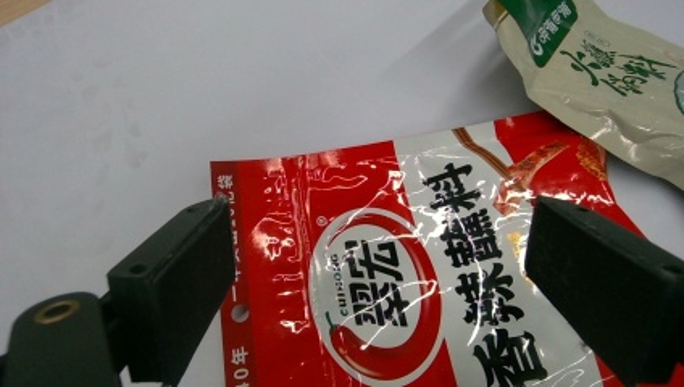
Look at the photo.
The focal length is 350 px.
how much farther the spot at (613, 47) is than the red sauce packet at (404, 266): 45 millimeters
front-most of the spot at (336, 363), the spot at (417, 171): the spot at (336, 363)
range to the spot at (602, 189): 164 millimeters
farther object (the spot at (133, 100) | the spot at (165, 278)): the spot at (133, 100)
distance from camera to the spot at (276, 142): 214 millimeters
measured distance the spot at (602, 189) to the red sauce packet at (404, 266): 100 millimeters
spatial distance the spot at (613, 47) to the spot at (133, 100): 314 millimeters
